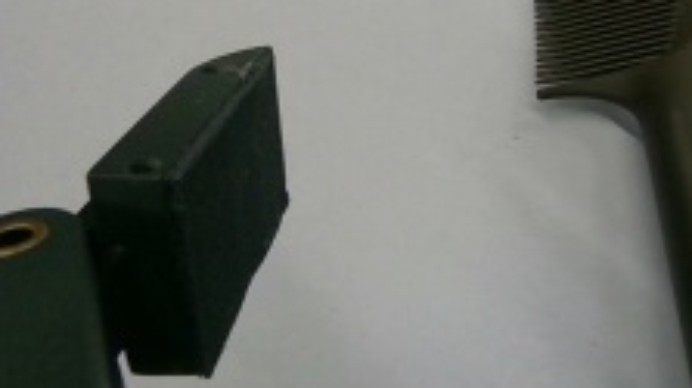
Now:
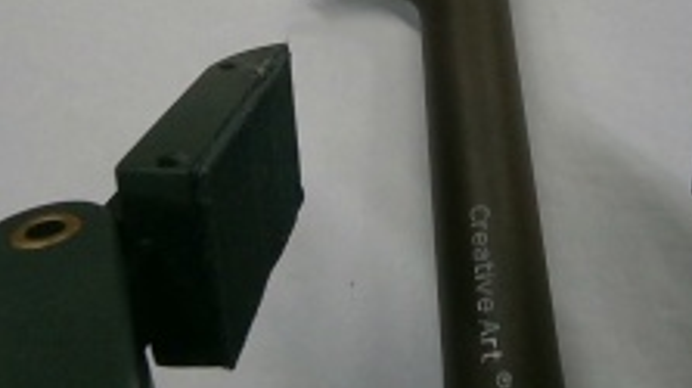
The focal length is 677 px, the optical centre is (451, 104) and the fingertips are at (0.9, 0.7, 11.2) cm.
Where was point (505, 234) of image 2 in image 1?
out of view
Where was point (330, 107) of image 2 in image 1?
[560, 196]
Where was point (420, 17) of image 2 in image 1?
[640, 125]
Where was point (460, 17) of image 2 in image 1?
[681, 129]
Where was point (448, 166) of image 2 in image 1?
[686, 254]
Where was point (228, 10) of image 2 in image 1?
[460, 110]
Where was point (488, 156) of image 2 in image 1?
out of view
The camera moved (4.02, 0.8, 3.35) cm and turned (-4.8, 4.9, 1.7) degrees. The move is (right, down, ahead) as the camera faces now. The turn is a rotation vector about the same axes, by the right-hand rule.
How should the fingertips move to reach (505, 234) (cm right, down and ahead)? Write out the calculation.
In image 1: out of view, so can't triangulate
Depth by eye ≈ 11.0 cm
Right of the camera = (x - centre x) * depth / focal length = (505 - 451) * 11.0 / 677 = 0.9 cm
Down from the camera = (y - centre y) * depth / focal length = (234 - 104) * 11.0 / 677 = 2.1 cm
Offset = (right, down, depth) - fingertips = (0.9, 2.1, 11.0) - (0.9, 0.7, 11.2) = (0.0, 1.4, -0.2) cm
Would the fingertips close on that exact spot? maybe
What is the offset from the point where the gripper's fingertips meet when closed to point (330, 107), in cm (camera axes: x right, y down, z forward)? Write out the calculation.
In image 1: (560, 196)
Lens distortion: small
Corrected for the turn = (560, 196) rotated by (4.8, -4.9, -1.7) degrees = (502, 136)
Disparity in x = 502 - 330 = 172 px
Pixels from centre = 502 - 451 = 51 px
Depth = (focal length * move right - pixels from centre * move ahead) / disparity = (677 * 4.02 - 51 * 3.35) / 172 = (2721.54 - 170.85) / 172 = 2550.69 / 172 = 14.8 cm
Right of the camera = (x - centre x) * depth / focal length = (330 - 451) * 14.8 / 677 = -2.6 cm
Down from the camera = (y - centre y) * depth / focal length = (107 - 104) * 14.8 / 677 = 0.1 cm
Offset = (right, down, depth) - fingertips = (-2.6, 0.1, 14.8) - (0.9, 0.7, 11.2) = (-3.5, -0.6, 3.6) cm
Would the fingertips close on that exact spot? no
